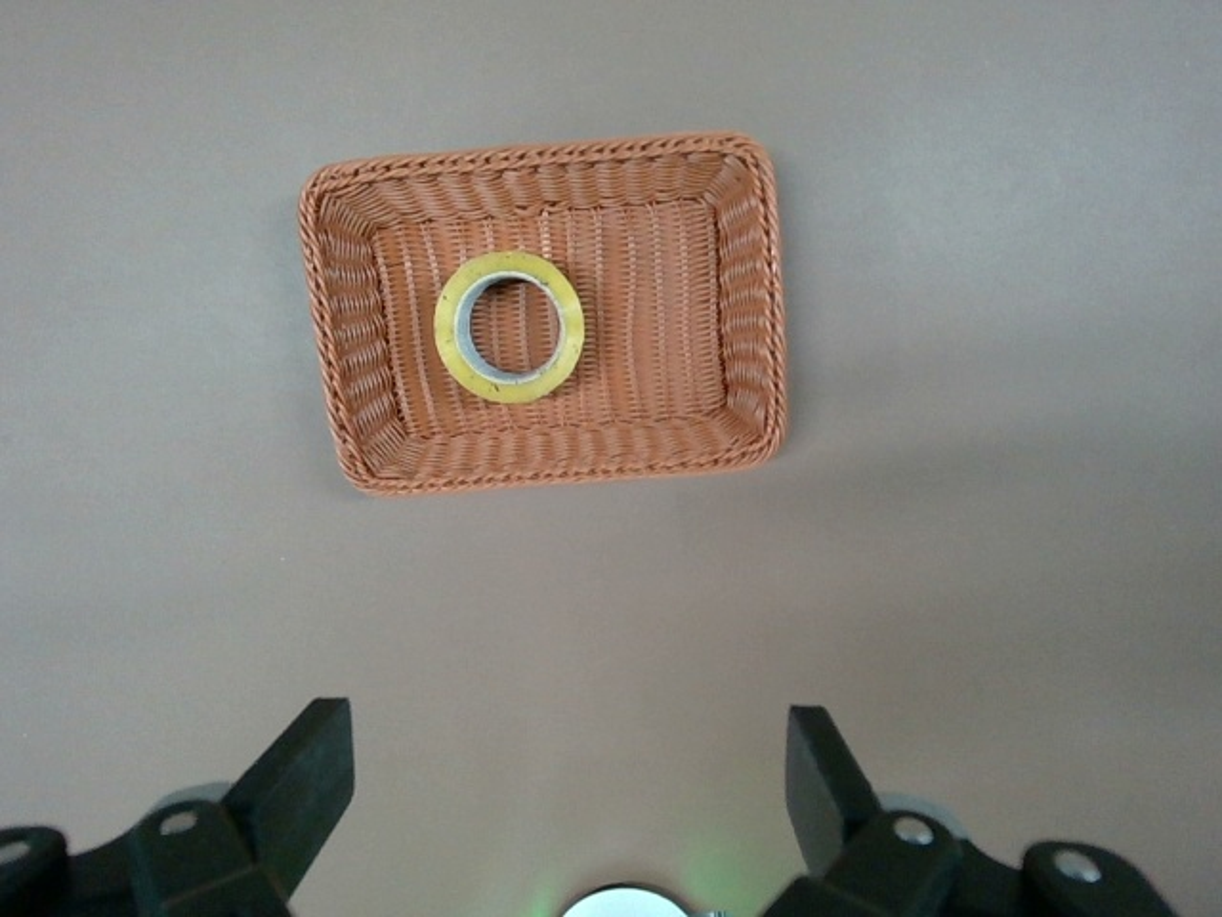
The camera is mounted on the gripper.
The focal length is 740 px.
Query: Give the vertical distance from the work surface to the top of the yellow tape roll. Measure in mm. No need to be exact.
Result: about 60 millimetres
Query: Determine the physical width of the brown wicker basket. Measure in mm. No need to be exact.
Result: about 245 millimetres
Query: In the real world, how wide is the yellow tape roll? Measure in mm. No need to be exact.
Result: about 112 millimetres
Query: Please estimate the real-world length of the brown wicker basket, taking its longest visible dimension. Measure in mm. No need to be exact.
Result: about 345 millimetres
